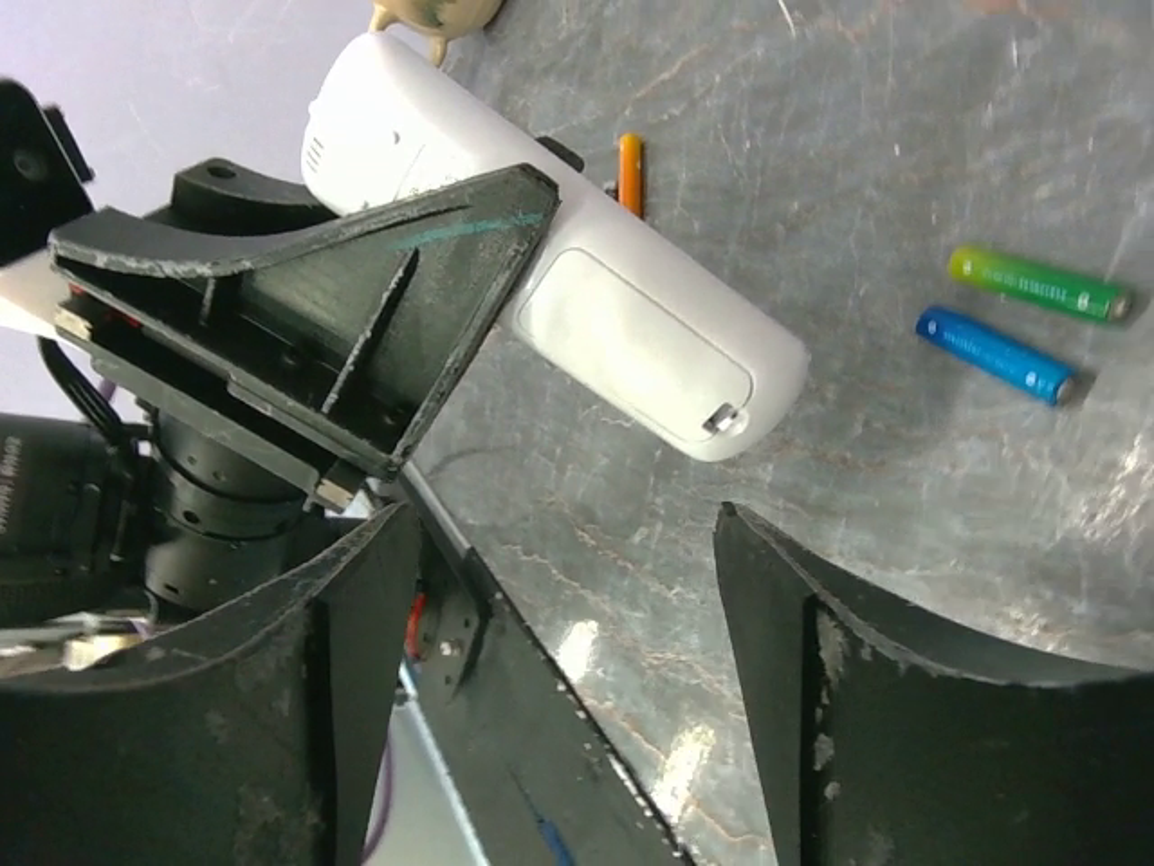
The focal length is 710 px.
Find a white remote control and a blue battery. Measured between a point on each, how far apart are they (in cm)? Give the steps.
White remote control: pixel (615, 305), depth ≈ 17.3 cm
Blue battery: pixel (996, 352), depth ≈ 18.0 cm
Difference in the image plane ≈ 9.9 cm
Depth difference = 18.0 − 17.3 = 0.7 cm
Total distance = √(difference in the image plane² + depth difference²) = √(9.9² + 0.7²) = 9.9 cm
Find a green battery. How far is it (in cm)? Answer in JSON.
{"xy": [1028, 280], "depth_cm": 17.6}
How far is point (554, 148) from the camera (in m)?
0.173
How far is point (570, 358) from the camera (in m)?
0.184
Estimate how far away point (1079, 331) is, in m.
0.174
